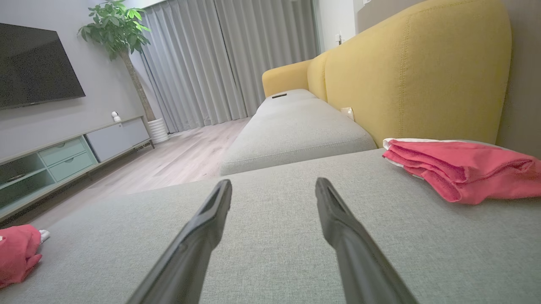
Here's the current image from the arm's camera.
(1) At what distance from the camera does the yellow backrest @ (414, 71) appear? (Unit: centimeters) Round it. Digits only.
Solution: 53
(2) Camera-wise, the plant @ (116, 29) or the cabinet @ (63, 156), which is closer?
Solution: cabinet
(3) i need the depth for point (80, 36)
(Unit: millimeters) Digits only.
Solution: 2515
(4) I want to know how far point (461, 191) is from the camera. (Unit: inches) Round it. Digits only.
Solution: 9
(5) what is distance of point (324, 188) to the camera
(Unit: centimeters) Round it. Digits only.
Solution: 10
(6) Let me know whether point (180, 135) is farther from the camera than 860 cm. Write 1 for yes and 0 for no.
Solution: 0
